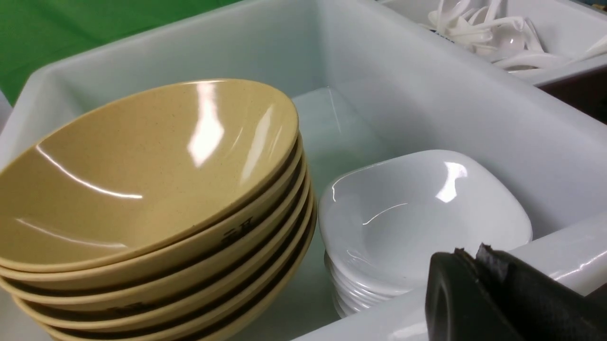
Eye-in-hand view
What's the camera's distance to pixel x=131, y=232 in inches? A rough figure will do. 14
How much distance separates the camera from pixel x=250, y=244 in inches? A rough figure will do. 10
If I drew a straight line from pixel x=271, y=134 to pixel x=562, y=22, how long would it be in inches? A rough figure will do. 16
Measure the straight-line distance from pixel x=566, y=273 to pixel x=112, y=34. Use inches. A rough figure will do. 25
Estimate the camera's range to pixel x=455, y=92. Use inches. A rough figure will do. 14
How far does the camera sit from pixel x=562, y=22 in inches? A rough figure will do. 20
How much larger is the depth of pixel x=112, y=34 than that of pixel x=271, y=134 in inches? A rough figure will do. 11
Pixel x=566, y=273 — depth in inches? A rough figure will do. 7
